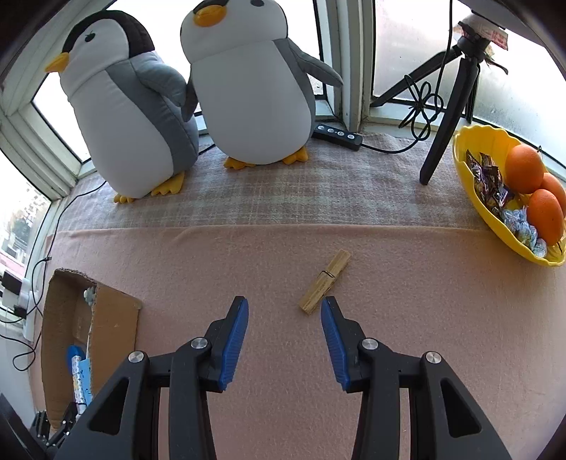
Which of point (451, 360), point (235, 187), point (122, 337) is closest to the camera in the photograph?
point (451, 360)

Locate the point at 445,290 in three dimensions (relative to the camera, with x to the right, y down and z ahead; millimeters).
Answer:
(148, 40, 159)

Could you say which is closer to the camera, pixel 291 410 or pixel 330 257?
pixel 291 410

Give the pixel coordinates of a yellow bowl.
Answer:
(474, 198)

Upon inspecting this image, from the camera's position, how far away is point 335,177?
0.231m

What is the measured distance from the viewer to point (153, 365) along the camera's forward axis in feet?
0.214

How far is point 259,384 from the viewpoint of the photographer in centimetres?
15.4

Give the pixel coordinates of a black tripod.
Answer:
(449, 106)

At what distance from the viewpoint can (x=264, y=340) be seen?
17.0 centimetres

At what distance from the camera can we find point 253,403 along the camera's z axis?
148 mm

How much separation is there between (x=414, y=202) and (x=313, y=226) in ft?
0.380

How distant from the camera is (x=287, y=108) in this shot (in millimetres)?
182

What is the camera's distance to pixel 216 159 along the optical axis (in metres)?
0.278

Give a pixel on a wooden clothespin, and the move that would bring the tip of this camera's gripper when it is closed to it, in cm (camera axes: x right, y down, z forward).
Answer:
(323,281), offset (3.0, -0.9, 4.2)

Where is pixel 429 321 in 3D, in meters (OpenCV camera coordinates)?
(0.126, 0.065, 0.151)

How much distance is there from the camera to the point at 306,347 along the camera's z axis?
0.533ft

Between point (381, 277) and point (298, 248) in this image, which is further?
point (298, 248)

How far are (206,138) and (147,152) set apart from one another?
0.119 m

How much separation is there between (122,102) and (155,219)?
16.0 centimetres

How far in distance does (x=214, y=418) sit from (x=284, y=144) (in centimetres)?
28.3
